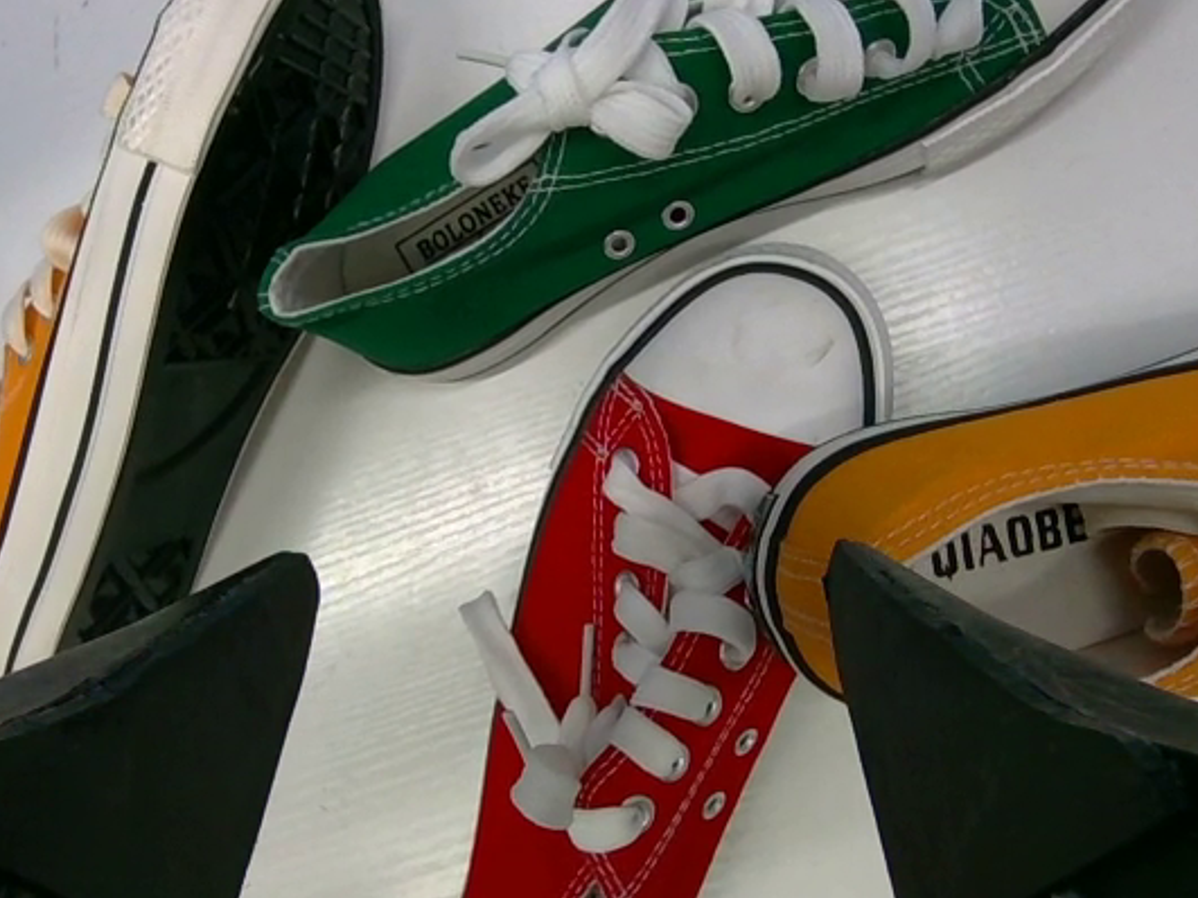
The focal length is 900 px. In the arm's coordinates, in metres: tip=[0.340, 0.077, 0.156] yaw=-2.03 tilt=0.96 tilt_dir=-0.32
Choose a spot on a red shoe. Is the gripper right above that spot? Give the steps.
Red shoe: at (637, 682)
Going straight down, the gripper lands at: (642, 550)
Offset right in the picture ≈ 0.000 m
Offset up in the picture ≈ -0.031 m
Picture right, in the arm's axes = (cos(yaw), sin(yaw)) = (cos(-2.03), sin(-2.03)) = (-0.443, -0.896)
Picture up, in the arm's axes = (-sin(yaw), cos(yaw)) = (0.896, -0.443)
Move = offset right · picture right + offset up · picture up = 0.000 · (-0.443, -0.896) + (-0.031) · (0.896, -0.443) = (-0.028, 0.014) m
Target = tip + move = (0.340, 0.077) + (-0.028, 0.014) = (0.312, 0.091) m
Distance to move = √((-0.028)² + 0.014²) = 0.031 m
Lined up (within 0.02 m)? 0.031 ≥ 0.02, so no
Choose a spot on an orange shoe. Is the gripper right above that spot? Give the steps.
Orange shoe: at (141, 362)
Going straight down, the gripper lands at: (642, 550)
Offset right in the picture ≈ -0.119 m
Offset up in the picture ≈ 0.049 m
Picture right, in the arm's axes = (cos(yaw), sin(yaw)) = (cos(-2.03), sin(-2.03)) = (-0.443, -0.896)
Picture up, in the arm's axes = (-sin(yaw), cos(yaw)) = (0.896, -0.443)
Move = offset right · picture right + offset up · picture up = -0.119 · (-0.443, -0.896) + 0.049 · (0.896, -0.443) = (0.097, 0.085) m
Target = tip + move = (0.340, 0.077) + (0.097, 0.085) = (0.437, 0.162) m
Distance to move = √(0.097² + 0.085²) = 0.129 m
Lined up (within 0.02 m)? 0.129 ≥ 0.02, so no
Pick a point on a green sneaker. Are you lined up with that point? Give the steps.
Green sneaker: at (844, 50)
Going straight down, the gripper lands at: (642, 550)
Offset right in the picture ≈ 0.052 m
Offset up in the picture ≈ 0.112 m
Picture right, in the arm's axes = (cos(yaw), sin(yaw)) = (cos(-2.03), sin(-2.03)) = (-0.443, -0.896)
Picture up, in the arm's axes = (-sin(yaw), cos(yaw)) = (0.896, -0.443)
Move = offset right · picture right + offset up · picture up = 0.052 · (-0.443, -0.896) + 0.112 · (0.896, -0.443) = (0.077, -0.096) m
Target = tip + move = (0.340, 0.077) + (0.077, -0.096) = (0.417, -0.019) m
Distance to move = √(0.077² + (-0.096)²) = 0.123 m
Lined up (within 0.02 m)? 0.123 ≥ 0.02, so no
